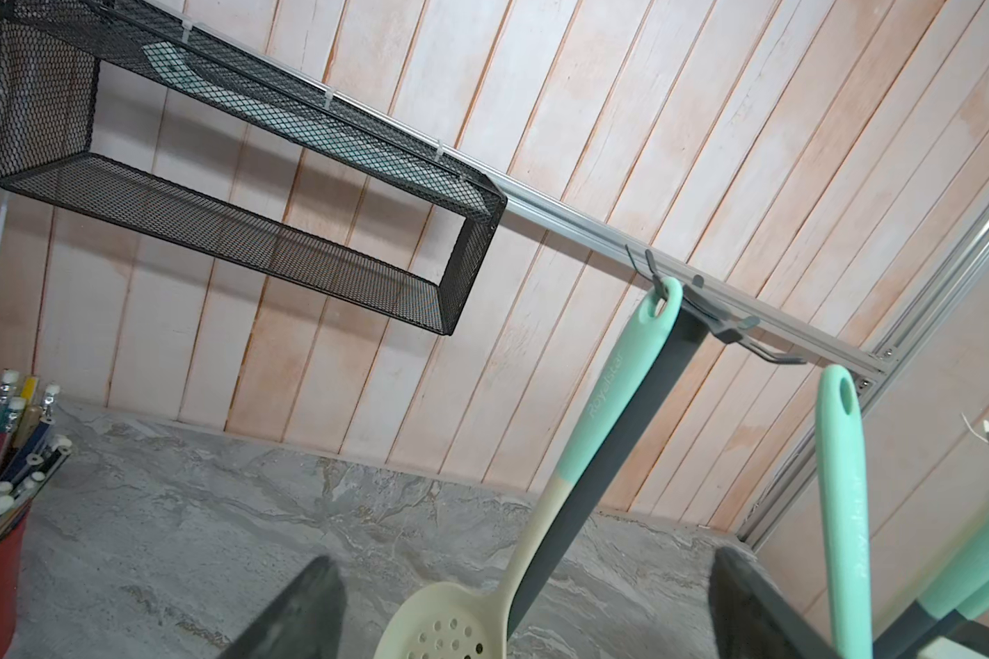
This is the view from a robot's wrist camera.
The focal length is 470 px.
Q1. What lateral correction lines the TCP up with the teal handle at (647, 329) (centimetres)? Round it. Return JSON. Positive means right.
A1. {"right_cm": 5}

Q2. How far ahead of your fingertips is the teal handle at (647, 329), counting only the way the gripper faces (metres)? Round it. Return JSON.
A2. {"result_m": 0.12}

